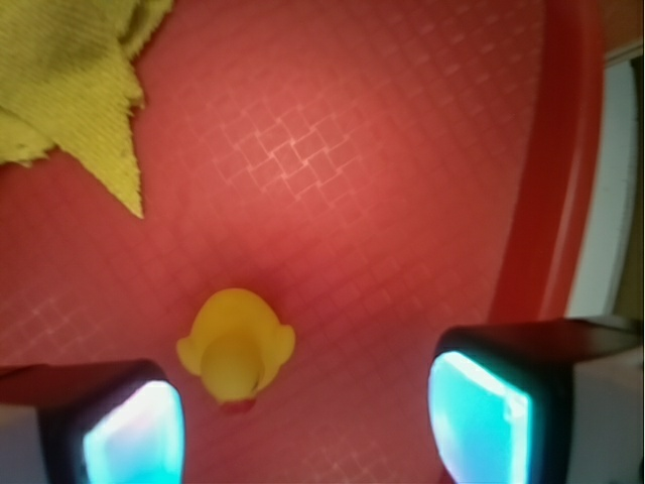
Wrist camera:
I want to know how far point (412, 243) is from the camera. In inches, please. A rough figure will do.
5 in
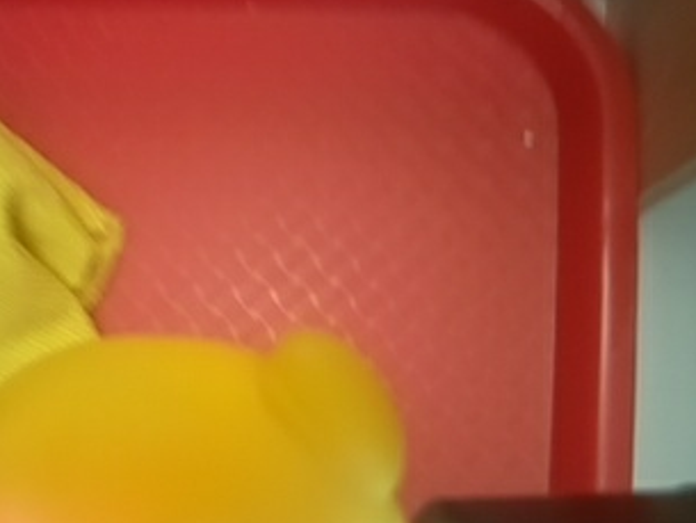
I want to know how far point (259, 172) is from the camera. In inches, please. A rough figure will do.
9 in
